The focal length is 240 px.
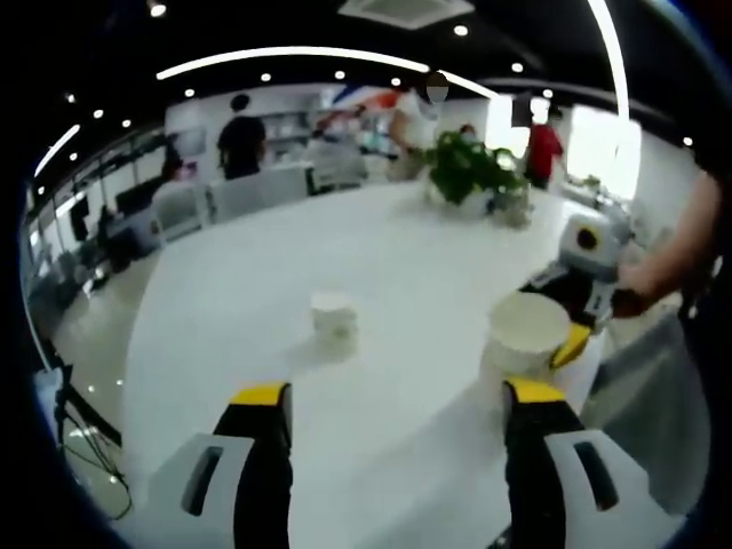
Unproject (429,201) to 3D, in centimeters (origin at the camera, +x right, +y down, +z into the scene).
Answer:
(15.2, -31.7, 93.3)

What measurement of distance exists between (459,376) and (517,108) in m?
2.454

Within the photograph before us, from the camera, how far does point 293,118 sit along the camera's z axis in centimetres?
370.9

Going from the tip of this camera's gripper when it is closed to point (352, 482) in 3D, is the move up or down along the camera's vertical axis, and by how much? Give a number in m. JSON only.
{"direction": "down", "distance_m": 0.148}

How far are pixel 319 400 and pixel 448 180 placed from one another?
29.11 inches

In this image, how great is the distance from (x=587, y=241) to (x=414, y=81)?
6386 mm

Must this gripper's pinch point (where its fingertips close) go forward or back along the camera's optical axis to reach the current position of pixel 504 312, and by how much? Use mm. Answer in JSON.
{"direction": "forward", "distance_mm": 59}

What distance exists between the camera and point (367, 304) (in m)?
0.418

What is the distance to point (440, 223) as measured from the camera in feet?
2.531

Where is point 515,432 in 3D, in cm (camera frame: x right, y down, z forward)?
(4.8, 6.0, 7.3)

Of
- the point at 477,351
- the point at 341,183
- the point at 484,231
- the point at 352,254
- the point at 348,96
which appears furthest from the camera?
the point at 348,96

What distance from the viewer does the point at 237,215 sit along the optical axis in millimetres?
904

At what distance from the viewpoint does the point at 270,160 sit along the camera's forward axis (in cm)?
385.1

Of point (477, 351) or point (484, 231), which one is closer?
point (477, 351)

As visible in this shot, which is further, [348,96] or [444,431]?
[348,96]

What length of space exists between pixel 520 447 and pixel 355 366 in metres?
0.265

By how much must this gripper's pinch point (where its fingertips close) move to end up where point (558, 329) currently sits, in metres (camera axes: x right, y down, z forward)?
(0.125, -0.015, 0.021)

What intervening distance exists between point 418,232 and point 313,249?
298 millimetres

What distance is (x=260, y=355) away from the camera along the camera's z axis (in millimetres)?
310

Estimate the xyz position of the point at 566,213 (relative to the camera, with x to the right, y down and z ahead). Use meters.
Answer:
(1.003, -0.388, 1.093)

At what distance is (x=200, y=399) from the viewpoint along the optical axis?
22.7cm

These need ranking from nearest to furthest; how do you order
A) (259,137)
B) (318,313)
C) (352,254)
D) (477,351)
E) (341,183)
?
1. (318,313)
2. (477,351)
3. (352,254)
4. (259,137)
5. (341,183)

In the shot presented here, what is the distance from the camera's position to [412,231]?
70.2cm

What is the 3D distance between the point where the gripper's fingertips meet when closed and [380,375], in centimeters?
18.5

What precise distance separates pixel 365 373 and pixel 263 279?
32.7 cm

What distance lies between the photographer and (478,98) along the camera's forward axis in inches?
166.81
